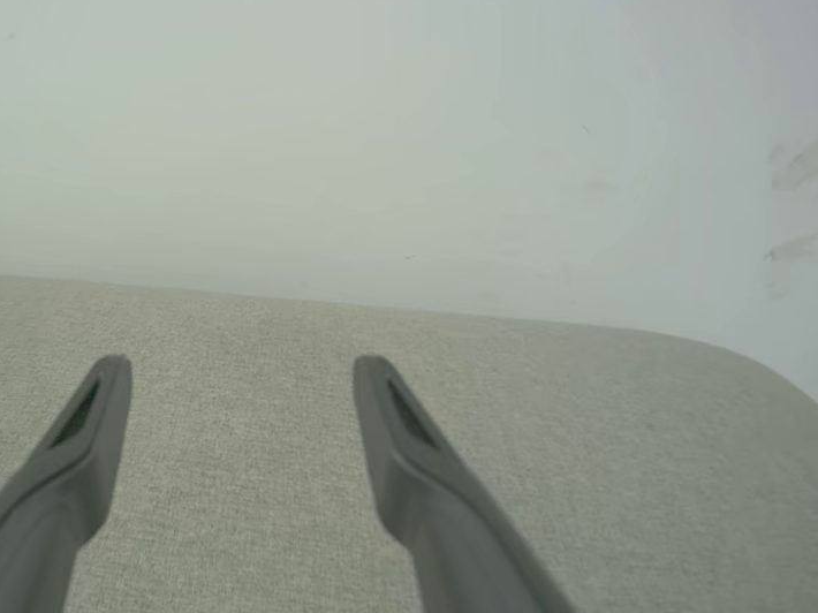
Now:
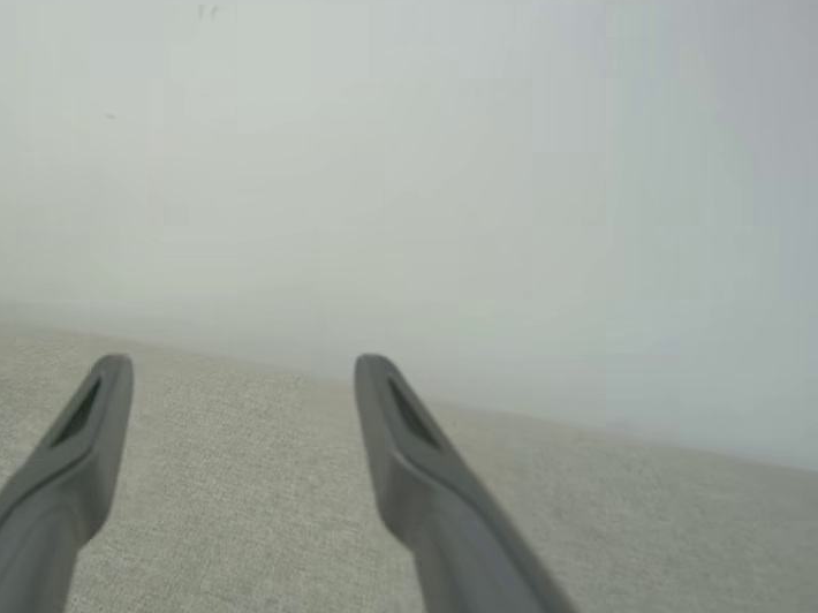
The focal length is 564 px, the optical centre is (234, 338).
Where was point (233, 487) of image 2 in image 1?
[74, 365]
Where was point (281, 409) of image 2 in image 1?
[122, 309]
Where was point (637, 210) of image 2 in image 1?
[415, 126]
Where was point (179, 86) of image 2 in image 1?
[10, 28]
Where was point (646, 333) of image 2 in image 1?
[434, 233]
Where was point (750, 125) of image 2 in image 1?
[492, 49]
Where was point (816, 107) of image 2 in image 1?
[539, 32]
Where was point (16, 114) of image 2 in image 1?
out of view
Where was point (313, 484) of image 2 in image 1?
[144, 356]
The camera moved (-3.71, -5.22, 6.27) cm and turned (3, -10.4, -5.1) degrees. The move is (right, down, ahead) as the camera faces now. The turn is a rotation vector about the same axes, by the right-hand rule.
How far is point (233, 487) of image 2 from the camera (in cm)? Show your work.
Same point in image 1: (74, 365)
Lens distortion: small
With the camera's turn undone = (74, 365) rotated by (-3, 10.4, 5.1) degrees = (177, 384)
Shift in y = 384 - 487 = -103 px
Pixels from centre = 384 - 338 = 46 px
Depth = (focal length · move down - pixels from centre · move ahead) / shift = (564 · (-5.22) - 46 · 6.27) / (-103) = (-2944.08 - 288.42) / (-103) = -3232.5 / (-103) = 31.4 cm
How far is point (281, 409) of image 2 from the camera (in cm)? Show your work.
Same point in image 1: (122, 309)
Lens distortion: small
With the camera's turn undone = (122, 309) rotated by (-3, 10.4, 5.1) degrees = (227, 334)
Shift in y = 334 - 409 = -75 px
Pixels from centre = 334 - 338 = -4 px
Depth = (focal length · move down - pixels from centre · move ahead) / shift = (564 · (-5.22) - (-4) · 6.27) / (-75) = (-2944.08 - (-25.08)) / (-75) = -2919 / (-75) = 38.9 cm
